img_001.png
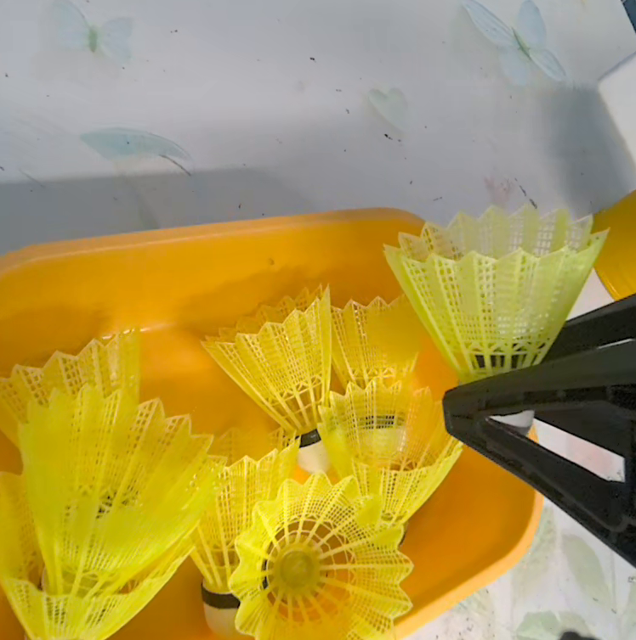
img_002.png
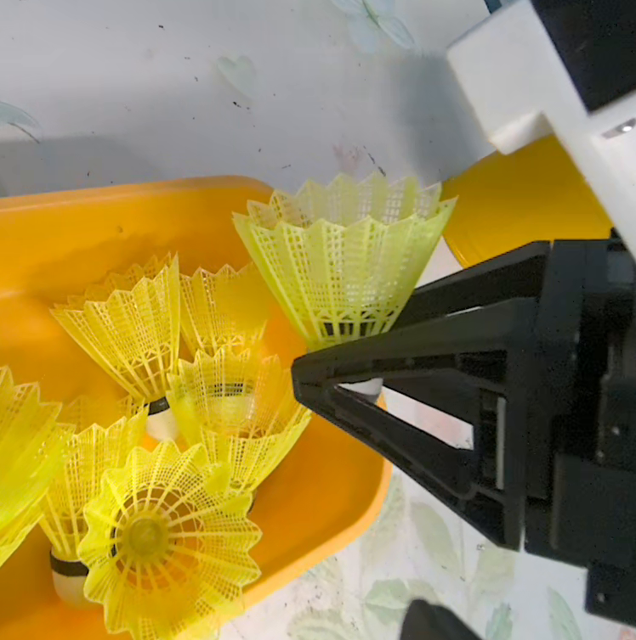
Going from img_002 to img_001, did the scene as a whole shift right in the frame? Yes.
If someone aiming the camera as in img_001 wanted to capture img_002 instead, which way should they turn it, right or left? Right.
